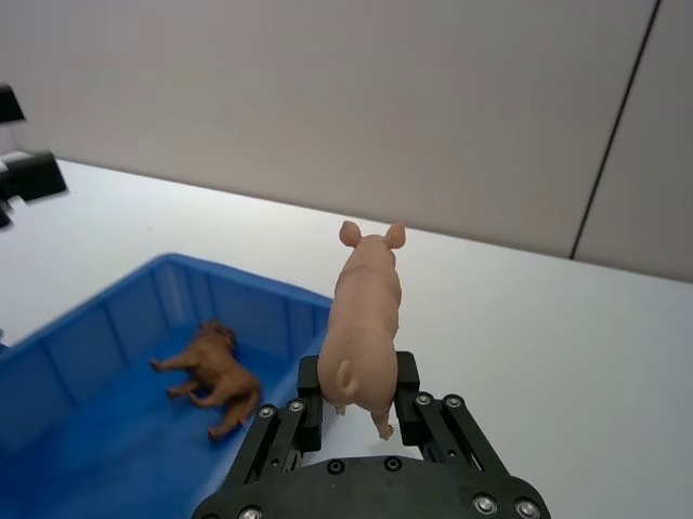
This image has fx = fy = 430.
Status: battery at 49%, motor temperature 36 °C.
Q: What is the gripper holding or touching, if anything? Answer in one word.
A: Pig
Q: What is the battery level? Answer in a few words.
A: 49%
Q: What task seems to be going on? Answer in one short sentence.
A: The robot seems to be moving toy animals into or out of a blue bin.
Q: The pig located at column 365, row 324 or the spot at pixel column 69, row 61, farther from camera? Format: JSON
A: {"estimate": "spot at pixel column 69, row 61"}
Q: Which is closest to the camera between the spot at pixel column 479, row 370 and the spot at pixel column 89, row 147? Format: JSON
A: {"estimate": "spot at pixel column 479, row 370"}
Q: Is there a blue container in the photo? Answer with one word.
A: Yes
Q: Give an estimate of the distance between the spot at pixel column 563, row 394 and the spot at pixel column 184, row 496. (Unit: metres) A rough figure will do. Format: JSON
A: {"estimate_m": 0.28}
